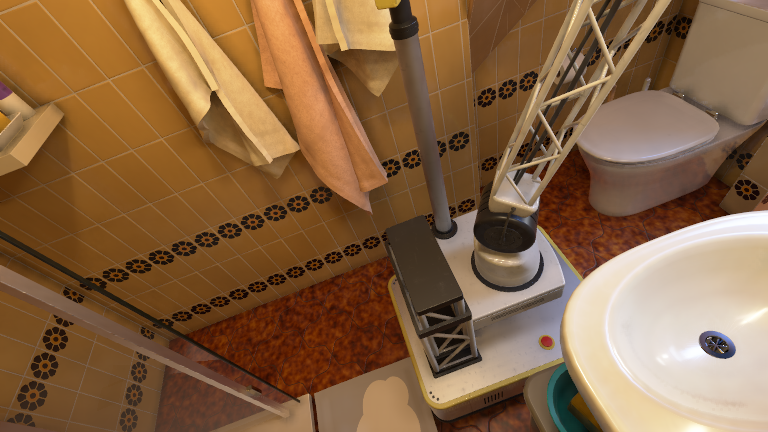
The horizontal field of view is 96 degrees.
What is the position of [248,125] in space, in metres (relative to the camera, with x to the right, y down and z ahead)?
(-0.409, -0.273, 1.052)

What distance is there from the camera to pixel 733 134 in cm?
126.9

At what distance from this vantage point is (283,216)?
144.0cm

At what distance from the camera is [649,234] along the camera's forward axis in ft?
5.05

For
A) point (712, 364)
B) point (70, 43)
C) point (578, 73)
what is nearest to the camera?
point (578, 73)

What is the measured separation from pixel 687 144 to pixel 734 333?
32.91 inches

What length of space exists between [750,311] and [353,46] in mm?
1042

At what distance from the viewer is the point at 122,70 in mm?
934

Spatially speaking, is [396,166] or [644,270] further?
[396,166]

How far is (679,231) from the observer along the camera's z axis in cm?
70.5

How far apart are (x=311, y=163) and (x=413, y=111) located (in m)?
0.48

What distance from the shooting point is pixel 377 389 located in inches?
55.22

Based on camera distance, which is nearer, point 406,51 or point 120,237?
point 406,51

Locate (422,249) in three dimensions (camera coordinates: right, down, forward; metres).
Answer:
(0.104, 0.091, 0.942)

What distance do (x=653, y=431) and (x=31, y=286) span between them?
1.07 meters

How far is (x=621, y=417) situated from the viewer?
1.778 feet

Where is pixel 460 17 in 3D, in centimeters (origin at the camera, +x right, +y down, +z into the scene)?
(23.6, -61.3, 107.4)

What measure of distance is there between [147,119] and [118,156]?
0.17 m

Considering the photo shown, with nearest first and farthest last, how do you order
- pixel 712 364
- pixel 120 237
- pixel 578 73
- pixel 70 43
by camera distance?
pixel 578 73 → pixel 712 364 → pixel 70 43 → pixel 120 237

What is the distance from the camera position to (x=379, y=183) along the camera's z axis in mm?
1230

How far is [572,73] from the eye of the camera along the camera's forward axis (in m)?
1.44

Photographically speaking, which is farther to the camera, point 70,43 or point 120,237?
point 120,237

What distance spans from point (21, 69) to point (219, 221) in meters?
0.68
